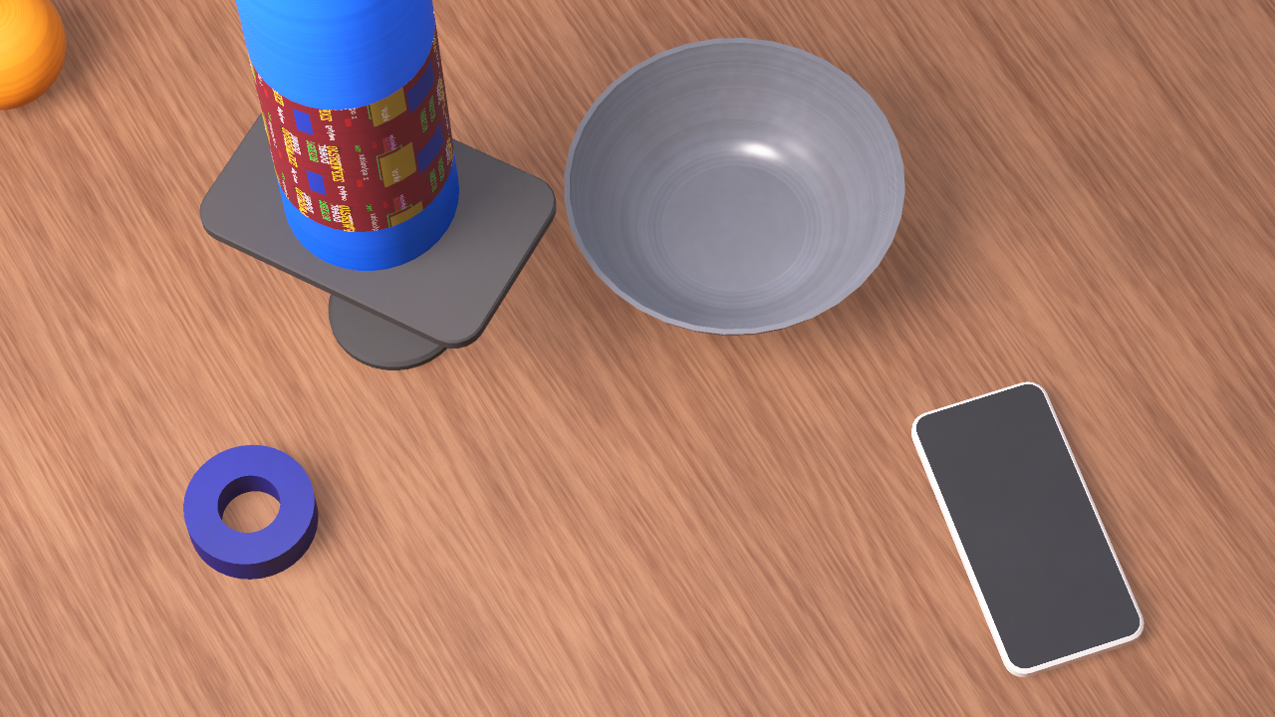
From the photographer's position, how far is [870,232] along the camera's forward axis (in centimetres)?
193.6

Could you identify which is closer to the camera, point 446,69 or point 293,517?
point 293,517

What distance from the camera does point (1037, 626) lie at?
72.99 inches

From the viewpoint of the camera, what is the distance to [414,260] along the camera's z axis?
1838 mm

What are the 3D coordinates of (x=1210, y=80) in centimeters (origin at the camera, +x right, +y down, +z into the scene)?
(30.9, -15.0, 200.4)

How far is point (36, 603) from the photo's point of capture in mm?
1885

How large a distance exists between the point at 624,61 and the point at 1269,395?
393 millimetres

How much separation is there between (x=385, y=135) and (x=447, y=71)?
29.8cm

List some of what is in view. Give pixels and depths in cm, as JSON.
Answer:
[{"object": "phone", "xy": [1027, 530], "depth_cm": 187.8}]

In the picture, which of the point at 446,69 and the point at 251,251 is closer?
the point at 251,251

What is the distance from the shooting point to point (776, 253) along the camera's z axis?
1959 mm

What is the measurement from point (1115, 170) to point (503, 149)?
0.327 m

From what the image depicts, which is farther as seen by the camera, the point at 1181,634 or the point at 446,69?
the point at 446,69

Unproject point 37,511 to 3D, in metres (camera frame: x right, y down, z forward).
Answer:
(-0.308, 0.078, 1.908)

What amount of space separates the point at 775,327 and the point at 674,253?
0.098 m

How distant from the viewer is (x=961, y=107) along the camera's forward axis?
6.566ft

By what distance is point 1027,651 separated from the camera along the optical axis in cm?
184.8

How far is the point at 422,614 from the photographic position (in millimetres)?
1876
